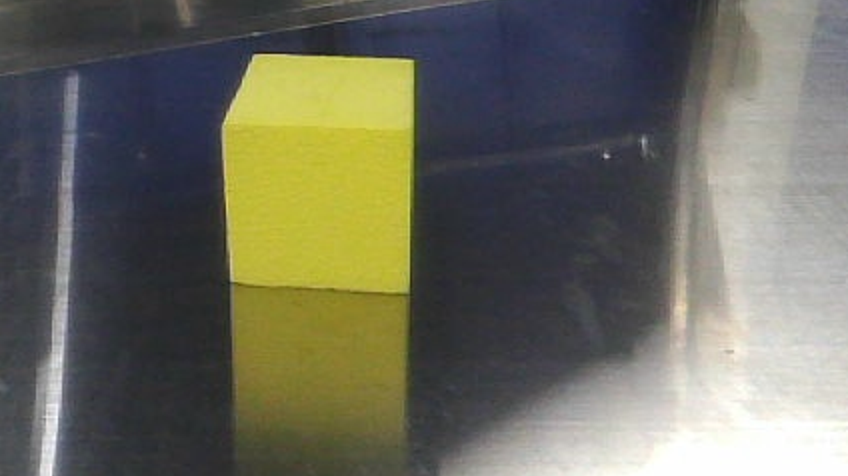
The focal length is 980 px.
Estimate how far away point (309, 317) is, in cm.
32.9
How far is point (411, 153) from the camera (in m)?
0.302
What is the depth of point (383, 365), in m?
0.332
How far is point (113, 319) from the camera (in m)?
0.318
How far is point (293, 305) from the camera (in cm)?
32.8
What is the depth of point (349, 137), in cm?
30.6
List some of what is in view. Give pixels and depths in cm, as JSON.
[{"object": "yellow foam block", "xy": [319, 149], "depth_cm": 30.7}]
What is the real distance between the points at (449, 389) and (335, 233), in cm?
6.1
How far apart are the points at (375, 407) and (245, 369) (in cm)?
4.7
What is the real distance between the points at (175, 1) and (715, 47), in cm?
38.1
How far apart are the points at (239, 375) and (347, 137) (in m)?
0.098
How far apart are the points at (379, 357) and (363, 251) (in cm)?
4.0
